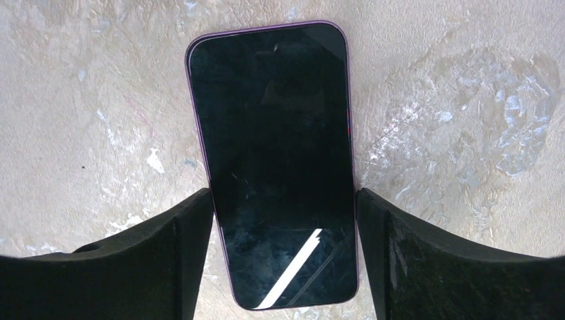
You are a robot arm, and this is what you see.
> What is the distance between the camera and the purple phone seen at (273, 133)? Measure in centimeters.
It's roughly 13.6 cm from the lens.
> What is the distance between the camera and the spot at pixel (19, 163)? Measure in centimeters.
It's roughly 15.0 cm from the lens.
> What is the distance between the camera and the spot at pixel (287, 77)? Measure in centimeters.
It's roughly 12.9 cm from the lens.
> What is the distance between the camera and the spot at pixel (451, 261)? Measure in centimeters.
It's roughly 6.4 cm from the lens.
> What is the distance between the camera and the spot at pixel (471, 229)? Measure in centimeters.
It's roughly 15.9 cm from the lens.
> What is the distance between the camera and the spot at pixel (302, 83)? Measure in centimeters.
It's roughly 13.0 cm from the lens.
